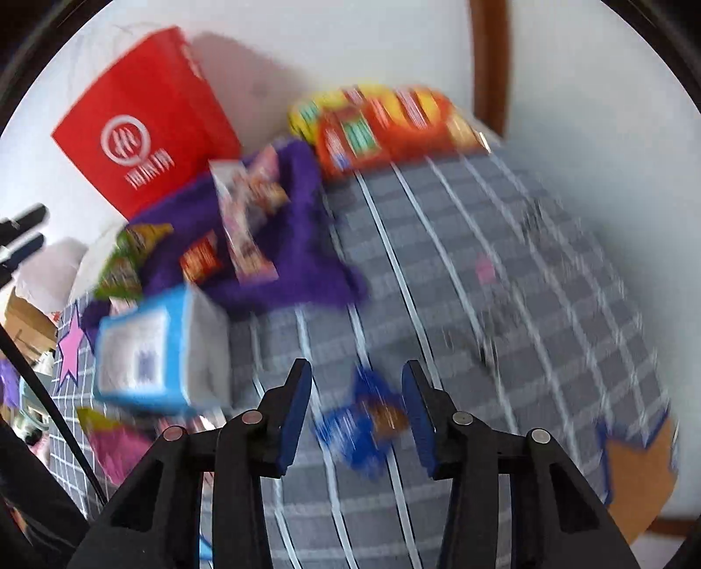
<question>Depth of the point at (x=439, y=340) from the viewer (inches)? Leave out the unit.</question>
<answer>7.2</answer>
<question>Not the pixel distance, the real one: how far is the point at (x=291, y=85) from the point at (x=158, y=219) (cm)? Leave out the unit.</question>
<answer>30.2</answer>
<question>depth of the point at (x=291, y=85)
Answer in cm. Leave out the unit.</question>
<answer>33.3</answer>
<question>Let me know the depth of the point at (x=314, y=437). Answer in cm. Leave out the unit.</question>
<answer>16.7</answer>
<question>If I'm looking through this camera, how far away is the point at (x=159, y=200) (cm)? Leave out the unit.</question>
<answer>32.4</answer>
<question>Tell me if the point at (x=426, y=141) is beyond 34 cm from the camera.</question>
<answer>No</answer>
